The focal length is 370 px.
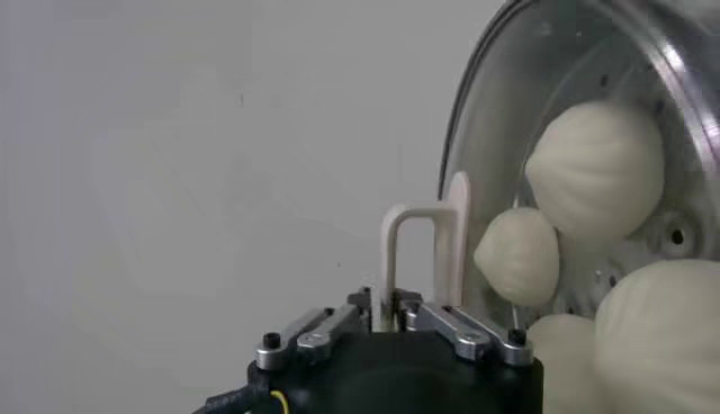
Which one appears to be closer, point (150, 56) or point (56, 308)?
point (150, 56)

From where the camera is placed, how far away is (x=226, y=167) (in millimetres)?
522

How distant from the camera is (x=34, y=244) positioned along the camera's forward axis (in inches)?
21.99

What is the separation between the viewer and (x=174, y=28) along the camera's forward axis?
0.506 m

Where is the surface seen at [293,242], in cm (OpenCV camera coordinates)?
(-9.6, 4.2, 53.4)

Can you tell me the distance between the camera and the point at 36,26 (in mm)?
528

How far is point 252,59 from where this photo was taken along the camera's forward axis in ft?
1.657

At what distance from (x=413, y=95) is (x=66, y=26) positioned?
1.650 ft

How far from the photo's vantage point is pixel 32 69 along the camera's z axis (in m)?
0.533

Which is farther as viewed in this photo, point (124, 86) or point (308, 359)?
point (124, 86)

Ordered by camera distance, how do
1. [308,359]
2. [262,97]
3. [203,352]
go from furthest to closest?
1. [203,352]
2. [262,97]
3. [308,359]

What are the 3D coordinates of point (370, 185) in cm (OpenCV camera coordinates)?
(1.5, -4.0, 52.7)

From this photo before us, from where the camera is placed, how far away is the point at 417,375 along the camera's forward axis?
0.463ft

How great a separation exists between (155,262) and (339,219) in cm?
28.0

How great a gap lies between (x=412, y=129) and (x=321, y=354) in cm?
41.6

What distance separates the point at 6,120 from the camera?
1.777 ft

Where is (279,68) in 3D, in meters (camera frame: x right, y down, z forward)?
(-0.110, -0.198, 0.507)

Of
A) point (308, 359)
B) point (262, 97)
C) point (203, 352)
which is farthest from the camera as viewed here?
point (203, 352)

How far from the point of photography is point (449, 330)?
170mm

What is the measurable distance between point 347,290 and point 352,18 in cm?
38.0

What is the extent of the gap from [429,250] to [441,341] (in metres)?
0.381

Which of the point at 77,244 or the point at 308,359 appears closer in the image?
the point at 308,359

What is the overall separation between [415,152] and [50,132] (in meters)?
0.536
